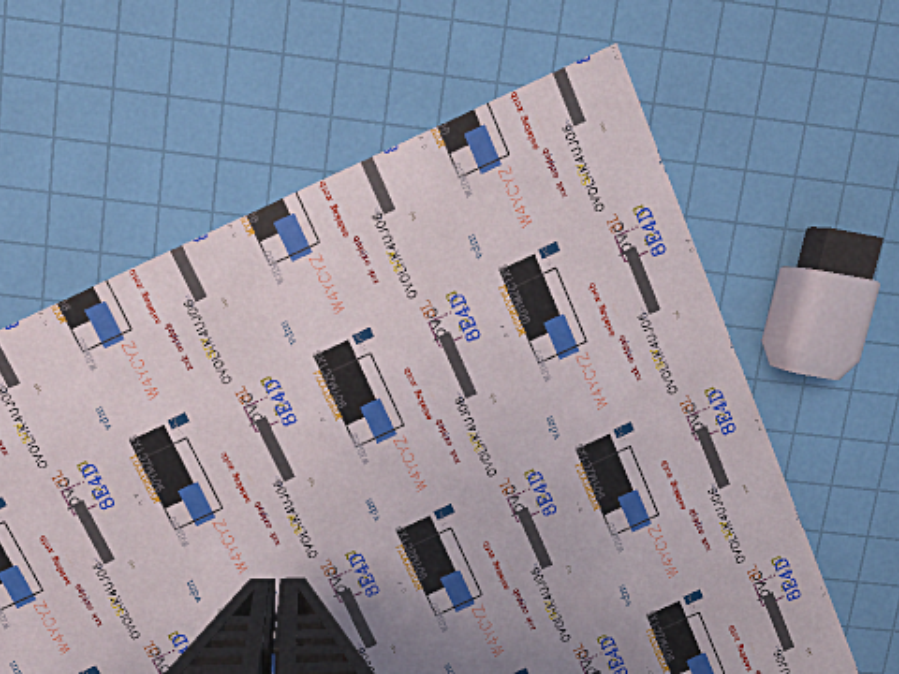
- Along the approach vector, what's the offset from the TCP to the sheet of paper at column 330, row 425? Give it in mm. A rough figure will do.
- 66 mm
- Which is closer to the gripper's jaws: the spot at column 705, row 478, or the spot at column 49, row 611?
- the spot at column 49, row 611
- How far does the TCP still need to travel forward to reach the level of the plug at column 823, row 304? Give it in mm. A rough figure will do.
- 52 mm
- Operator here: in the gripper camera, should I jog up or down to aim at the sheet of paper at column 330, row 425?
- up
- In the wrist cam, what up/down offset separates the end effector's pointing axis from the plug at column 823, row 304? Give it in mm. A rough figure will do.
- 51 mm up
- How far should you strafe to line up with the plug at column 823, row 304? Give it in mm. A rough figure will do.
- 138 mm to the right
